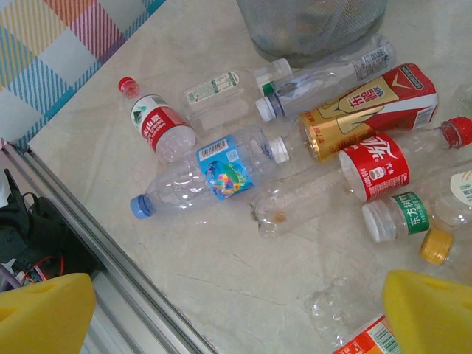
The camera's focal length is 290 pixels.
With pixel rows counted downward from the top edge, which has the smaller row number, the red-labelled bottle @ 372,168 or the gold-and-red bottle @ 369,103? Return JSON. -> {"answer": "the gold-and-red bottle"}
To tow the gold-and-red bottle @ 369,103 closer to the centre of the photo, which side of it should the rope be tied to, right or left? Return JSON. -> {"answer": "left"}
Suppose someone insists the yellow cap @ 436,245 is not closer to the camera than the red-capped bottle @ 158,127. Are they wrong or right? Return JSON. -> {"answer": "wrong"}
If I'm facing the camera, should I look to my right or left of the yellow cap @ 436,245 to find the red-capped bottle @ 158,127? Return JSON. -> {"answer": "right"}
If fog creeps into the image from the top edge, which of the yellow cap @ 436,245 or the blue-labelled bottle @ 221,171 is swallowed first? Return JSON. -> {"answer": "the blue-labelled bottle"}
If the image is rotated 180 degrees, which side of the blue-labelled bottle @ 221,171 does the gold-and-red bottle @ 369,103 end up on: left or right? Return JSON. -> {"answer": "left"}
